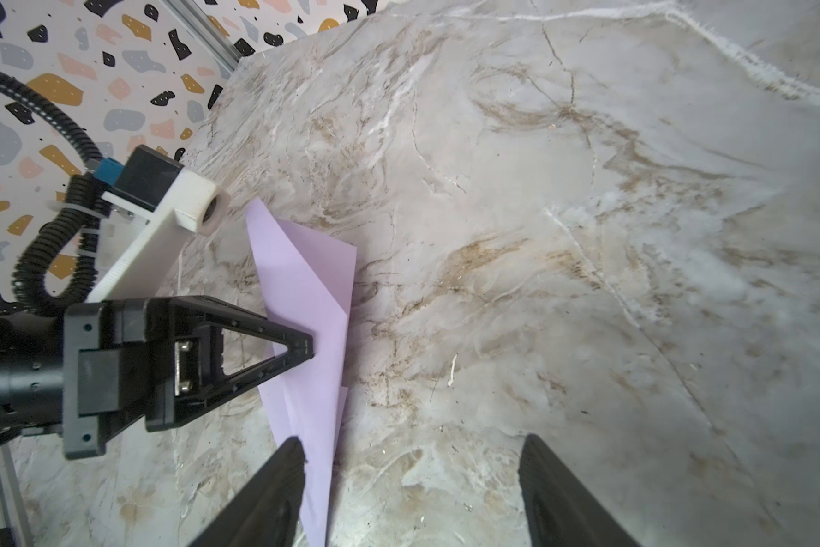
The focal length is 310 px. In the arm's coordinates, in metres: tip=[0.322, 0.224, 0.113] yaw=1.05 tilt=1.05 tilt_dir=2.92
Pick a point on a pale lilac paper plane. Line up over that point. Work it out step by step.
Pale lilac paper plane: pixel (306, 288)
Spot straight below the gripper: (490, 454)
Error right in the picture ≈ -0.102 m
Error up in the picture ≈ 0.095 m
Picture right, in the arm's axes = (cos(yaw), sin(yaw)) = (cos(1.05), sin(1.05)) = (0.498, 0.867)
Picture up, in the arm's axes = (-sin(yaw), cos(yaw)) = (-0.867, 0.498)
Move = error right × picture right + error up × picture up = -0.102 × (0.498, 0.867) + 0.095 × (-0.867, 0.498) = (-0.133, -0.041) m
New position = tip + move = (0.322, 0.224) + (-0.133, -0.041) = (0.189, 0.183) m
Length of the move = √((-0.133)² + (-0.041)²) = 0.139 m
Lined up to begin with (within 0.02 m)? 0.139 ≥ 0.02, so no
